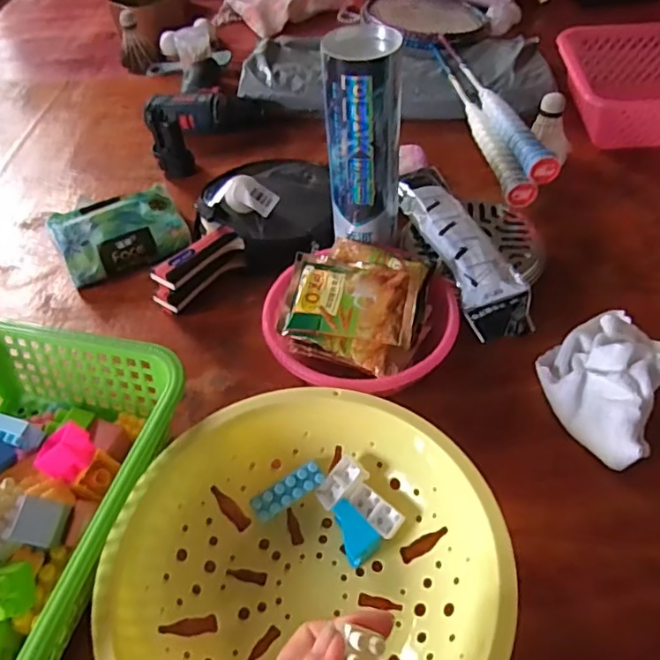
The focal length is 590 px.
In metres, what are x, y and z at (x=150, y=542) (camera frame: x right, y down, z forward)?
(-0.125, 0.147, 0.407)

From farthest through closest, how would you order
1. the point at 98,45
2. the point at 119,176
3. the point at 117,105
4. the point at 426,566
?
the point at 98,45, the point at 117,105, the point at 119,176, the point at 426,566

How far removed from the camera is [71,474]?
43.6cm

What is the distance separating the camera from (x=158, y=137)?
2.393 ft

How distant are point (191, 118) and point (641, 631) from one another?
2.492 feet

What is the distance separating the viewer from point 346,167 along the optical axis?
20.87 inches

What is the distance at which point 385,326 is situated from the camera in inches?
19.22

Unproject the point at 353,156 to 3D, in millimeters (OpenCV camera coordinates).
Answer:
(21, -155, 522)

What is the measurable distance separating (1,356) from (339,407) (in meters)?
0.308

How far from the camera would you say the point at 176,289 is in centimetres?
57.8

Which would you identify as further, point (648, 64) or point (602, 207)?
point (648, 64)

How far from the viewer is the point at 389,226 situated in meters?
0.580

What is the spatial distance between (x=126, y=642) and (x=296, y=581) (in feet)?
0.390

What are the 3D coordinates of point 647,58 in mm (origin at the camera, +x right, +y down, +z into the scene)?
(442, -378, 816)

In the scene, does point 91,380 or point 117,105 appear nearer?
point 91,380

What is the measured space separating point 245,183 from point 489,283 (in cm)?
27.7

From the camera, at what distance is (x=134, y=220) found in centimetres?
62.7

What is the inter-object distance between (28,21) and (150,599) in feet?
4.018

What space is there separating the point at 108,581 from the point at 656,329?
0.503m

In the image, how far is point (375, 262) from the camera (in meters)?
0.543

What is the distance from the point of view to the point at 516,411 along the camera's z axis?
0.492 meters

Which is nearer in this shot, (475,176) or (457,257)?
(457,257)

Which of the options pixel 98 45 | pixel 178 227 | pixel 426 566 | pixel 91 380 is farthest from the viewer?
pixel 98 45
